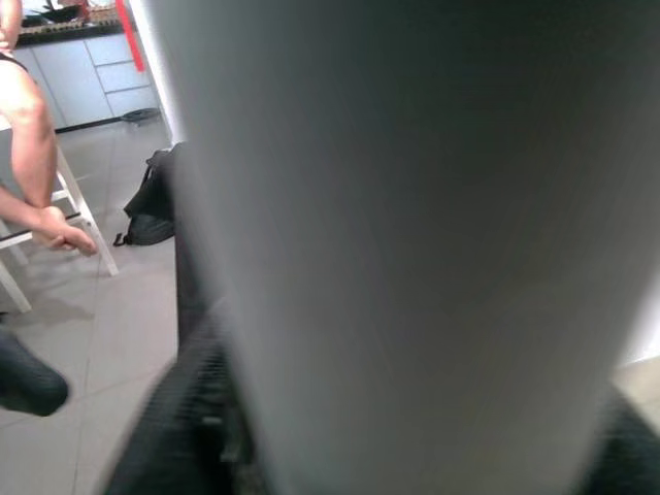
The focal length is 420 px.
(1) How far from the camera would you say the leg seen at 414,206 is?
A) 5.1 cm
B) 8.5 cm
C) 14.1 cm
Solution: A) 5.1 cm
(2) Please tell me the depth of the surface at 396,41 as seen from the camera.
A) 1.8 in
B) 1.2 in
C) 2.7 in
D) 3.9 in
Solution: A) 1.8 in
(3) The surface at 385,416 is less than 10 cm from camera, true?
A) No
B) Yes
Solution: B) Yes
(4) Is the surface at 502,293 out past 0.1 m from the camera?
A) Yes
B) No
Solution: B) No
